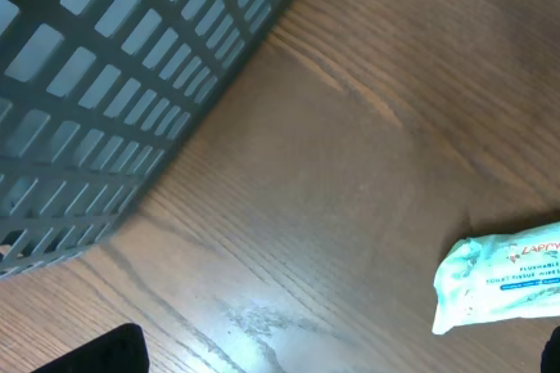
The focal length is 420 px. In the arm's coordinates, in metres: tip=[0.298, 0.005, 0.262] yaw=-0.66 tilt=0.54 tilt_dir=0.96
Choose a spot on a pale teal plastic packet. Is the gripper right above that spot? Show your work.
Pale teal plastic packet: pixel (509, 275)
Spot straight below the gripper: (349, 266)
Gap right in the picture ≈ 0.131 m
Gap up in the picture ≈ -0.004 m
Picture right, in the arm's axes = (cos(yaw), sin(yaw)) = (cos(-0.66), sin(-0.66)) = (0.790, -0.613)
Picture up, in the arm's axes = (-sin(yaw), cos(yaw)) = (0.613, 0.790)
Move = gap right × picture right + gap up × picture up = 0.131 × (0.790, -0.613) + (-0.004) × (0.613, 0.790) = (0.101, -0.083) m
Target = tip + move = (0.298, 0.005) + (0.101, -0.083) = (0.399, -0.078) m
Length of the move = √(0.101² + (-0.083)²) = 0.131 m
Lined up (within 0.02 m)? 0.131 ≥ 0.02, so no
